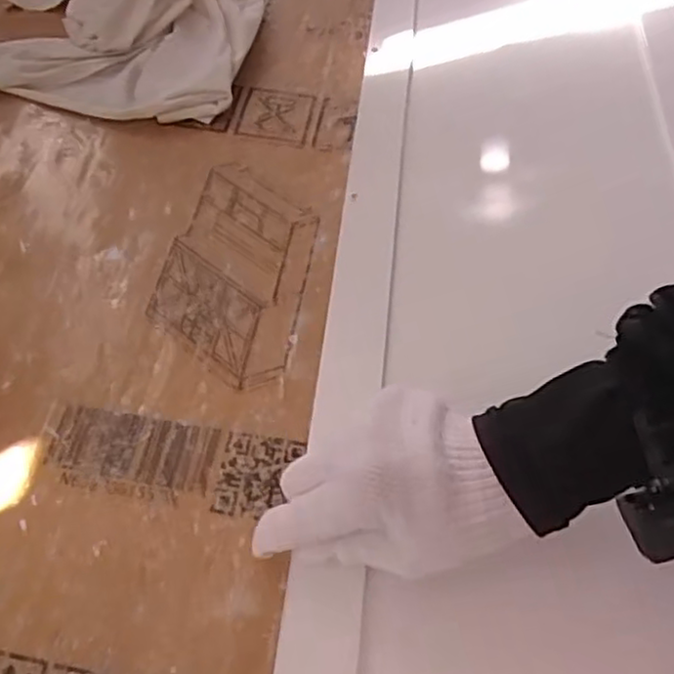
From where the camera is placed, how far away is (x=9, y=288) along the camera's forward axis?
1.537 feet

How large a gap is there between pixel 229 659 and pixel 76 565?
3.79 inches

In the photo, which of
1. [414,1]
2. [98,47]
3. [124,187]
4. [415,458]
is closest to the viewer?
[415,458]

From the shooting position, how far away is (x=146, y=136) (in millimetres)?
562

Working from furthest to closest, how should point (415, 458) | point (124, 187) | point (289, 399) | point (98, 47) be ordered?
point (98, 47) → point (124, 187) → point (289, 399) → point (415, 458)

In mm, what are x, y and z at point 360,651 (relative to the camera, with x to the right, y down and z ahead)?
(11, 151, 345)

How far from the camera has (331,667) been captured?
34.1cm

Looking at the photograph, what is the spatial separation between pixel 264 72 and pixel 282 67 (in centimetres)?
1.9

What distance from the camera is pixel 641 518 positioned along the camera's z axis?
33.4 centimetres

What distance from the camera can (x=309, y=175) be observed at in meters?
0.560

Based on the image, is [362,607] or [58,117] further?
[58,117]

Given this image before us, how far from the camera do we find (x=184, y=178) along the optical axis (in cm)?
53.9

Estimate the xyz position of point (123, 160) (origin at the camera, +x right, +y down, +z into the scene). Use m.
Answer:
(-0.173, -0.143, 0.543)

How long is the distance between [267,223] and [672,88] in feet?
1.274

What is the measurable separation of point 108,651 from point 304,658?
100 millimetres

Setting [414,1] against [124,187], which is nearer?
[124,187]

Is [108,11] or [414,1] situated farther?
[414,1]

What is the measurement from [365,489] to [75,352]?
233 millimetres

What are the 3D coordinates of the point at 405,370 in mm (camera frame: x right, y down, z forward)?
(42, 20, 434)

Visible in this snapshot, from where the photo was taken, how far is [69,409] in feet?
1.409

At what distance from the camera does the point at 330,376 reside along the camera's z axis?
16.00 inches

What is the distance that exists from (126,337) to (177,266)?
0.216ft

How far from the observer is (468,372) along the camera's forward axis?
0.450 m
